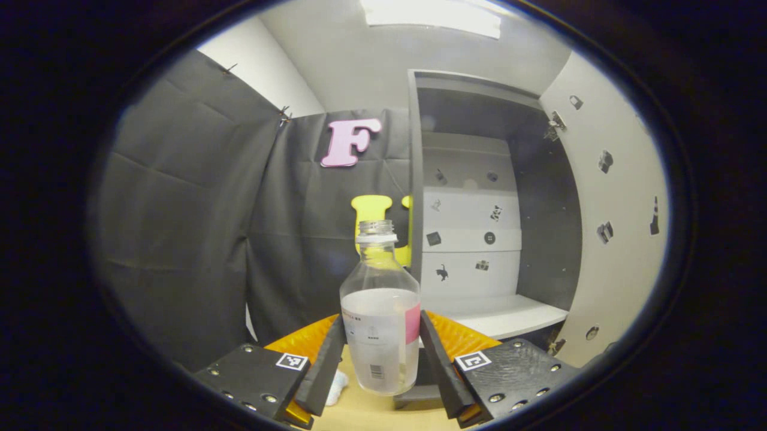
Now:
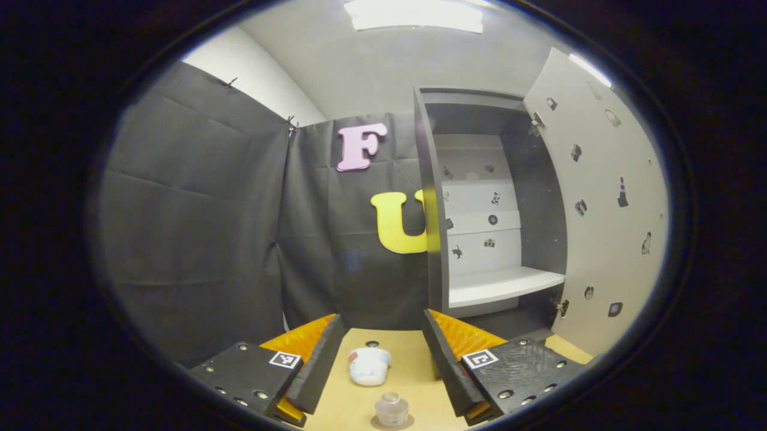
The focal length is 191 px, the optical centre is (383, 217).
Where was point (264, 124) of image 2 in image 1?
[255, 111]
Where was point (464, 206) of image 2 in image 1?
[457, 219]
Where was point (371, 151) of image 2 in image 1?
[360, 147]
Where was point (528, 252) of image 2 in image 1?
[526, 280]
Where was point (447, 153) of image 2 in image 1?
[444, 154]
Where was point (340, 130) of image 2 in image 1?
[331, 123]
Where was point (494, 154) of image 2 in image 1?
[499, 160]
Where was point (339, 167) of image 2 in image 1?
[323, 163]
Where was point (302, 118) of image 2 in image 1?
[298, 109]
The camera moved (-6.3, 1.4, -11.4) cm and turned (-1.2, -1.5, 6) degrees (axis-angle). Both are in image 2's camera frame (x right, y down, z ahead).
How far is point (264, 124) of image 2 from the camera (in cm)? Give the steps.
In image 1: (255, 111)
Lens distortion: too large to triangulate
Depth by eye ≈ 87.3 cm
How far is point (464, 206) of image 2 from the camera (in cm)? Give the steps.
In image 1: (457, 219)
Lens distortion: small
With the camera's turn undone = (457, 219) rotated by (1.2, 1.5, -6) degrees = (462, 207)
Shift in x = 462 - 464 = -2 px, too small to triangulate
Depth by eye ≈ 66.5 cm
